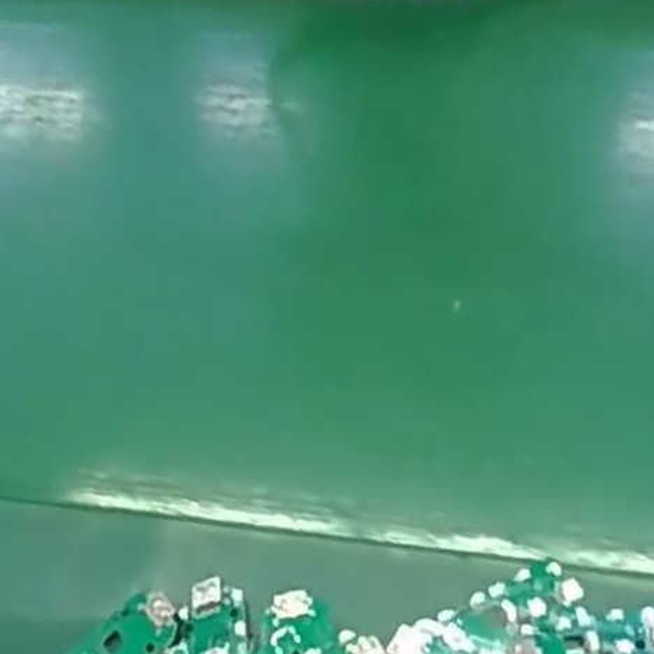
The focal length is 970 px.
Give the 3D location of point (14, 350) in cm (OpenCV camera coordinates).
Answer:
(-22.4, 1.7, 70.8)

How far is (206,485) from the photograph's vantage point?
0.754m

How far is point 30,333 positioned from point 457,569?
41.5cm

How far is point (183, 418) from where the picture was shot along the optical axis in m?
0.755

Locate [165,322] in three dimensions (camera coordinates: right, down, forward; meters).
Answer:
(-0.124, -0.004, 0.751)

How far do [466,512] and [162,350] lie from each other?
263 millimetres

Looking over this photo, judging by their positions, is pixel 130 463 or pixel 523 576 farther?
pixel 130 463

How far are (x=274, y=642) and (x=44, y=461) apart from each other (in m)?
0.370

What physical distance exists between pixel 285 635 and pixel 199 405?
37.4 centimetres

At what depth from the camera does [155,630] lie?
410mm

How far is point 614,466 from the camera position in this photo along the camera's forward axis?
2.343 ft

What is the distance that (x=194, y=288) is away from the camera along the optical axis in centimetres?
75.1

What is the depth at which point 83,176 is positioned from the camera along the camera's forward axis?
711mm

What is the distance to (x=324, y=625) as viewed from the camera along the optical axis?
402mm

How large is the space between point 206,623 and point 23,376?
0.359 meters

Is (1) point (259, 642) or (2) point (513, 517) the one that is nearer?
(1) point (259, 642)

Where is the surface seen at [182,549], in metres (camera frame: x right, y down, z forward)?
(-0.065, 0.101, 0.445)

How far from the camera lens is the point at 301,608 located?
408mm

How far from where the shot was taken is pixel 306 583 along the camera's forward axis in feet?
1.369

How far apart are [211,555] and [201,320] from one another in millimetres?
340

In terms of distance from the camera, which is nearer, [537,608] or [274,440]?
[537,608]
